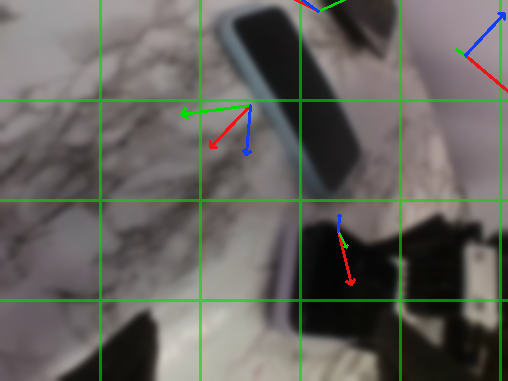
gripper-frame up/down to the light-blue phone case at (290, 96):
up 0.04 metres
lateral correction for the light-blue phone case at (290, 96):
right
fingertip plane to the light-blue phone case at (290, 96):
0.15 metres
